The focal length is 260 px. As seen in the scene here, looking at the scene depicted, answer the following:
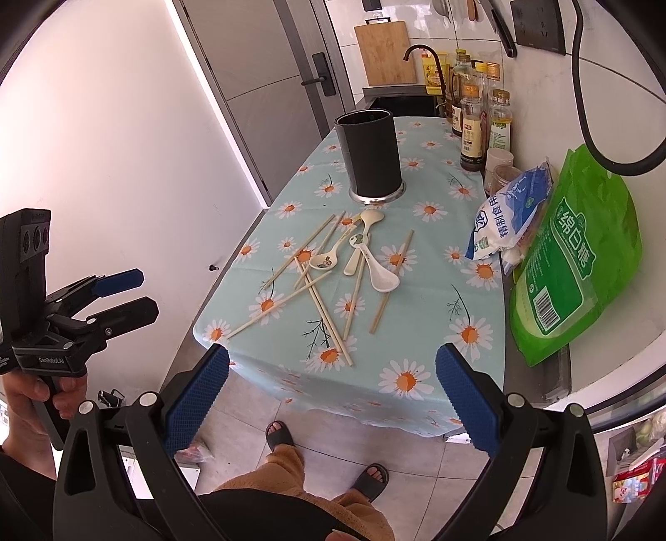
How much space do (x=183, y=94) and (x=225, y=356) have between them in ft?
6.001

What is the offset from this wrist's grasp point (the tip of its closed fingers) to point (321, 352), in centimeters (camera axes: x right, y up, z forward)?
(-1.3, -6.1, 18.7)

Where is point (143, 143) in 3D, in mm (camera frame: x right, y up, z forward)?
(-1065, 761, 1021)

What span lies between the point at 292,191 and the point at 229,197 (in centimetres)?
140.3

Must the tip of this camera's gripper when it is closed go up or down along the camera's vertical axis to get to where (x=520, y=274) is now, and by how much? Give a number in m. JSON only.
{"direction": "up", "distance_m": 0.040}

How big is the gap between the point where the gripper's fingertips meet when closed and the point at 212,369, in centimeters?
6.2

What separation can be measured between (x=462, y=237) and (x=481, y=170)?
237 millimetres

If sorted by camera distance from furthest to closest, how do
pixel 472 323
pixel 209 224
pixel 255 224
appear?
pixel 255 224 → pixel 209 224 → pixel 472 323

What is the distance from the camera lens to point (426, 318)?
30.8 centimetres

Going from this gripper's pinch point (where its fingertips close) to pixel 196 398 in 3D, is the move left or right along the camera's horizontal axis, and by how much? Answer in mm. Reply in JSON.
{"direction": "left", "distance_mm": 51}

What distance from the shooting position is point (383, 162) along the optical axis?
0.417 meters

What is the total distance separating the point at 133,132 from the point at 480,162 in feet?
5.265

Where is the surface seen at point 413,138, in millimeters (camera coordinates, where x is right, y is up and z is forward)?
(242, 398, 635)

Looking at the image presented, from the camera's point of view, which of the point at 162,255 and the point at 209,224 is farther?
the point at 209,224

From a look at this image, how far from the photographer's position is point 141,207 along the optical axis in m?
1.128

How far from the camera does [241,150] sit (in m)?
1.681

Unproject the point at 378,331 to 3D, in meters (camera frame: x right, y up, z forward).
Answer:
(0.062, -0.070, 0.316)

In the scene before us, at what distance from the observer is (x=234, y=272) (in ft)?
1.505

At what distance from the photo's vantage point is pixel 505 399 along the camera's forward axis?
6.2 cm

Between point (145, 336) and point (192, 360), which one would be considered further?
point (192, 360)

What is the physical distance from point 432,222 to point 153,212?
1.484 m

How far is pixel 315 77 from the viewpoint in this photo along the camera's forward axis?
44.23 inches

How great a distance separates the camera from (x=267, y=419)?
110.2cm

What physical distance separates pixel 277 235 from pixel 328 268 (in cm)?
15.6

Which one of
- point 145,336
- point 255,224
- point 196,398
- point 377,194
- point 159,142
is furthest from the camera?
point 255,224

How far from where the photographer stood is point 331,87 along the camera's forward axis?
115.0 centimetres

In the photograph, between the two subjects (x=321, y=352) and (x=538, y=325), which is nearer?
(x=538, y=325)
